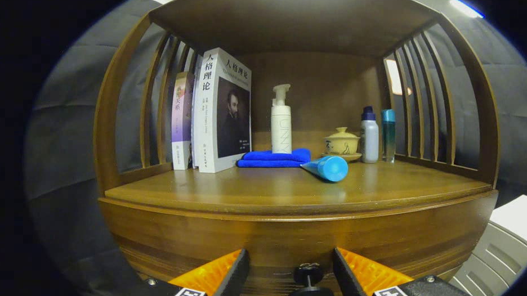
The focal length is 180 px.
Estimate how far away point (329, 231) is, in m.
0.133
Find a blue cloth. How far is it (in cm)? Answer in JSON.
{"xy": [255, 159], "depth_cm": 34.9}
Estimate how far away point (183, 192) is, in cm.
17.3
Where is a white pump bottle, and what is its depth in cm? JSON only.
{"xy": [280, 110], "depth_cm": 36.1}
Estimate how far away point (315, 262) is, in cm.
13.8
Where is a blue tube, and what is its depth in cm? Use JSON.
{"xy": [327, 167], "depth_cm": 21.2}
